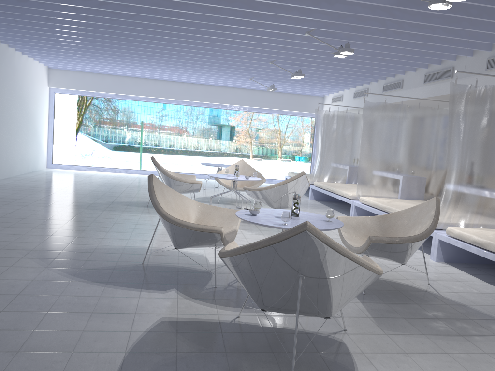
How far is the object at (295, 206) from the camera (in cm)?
325.8
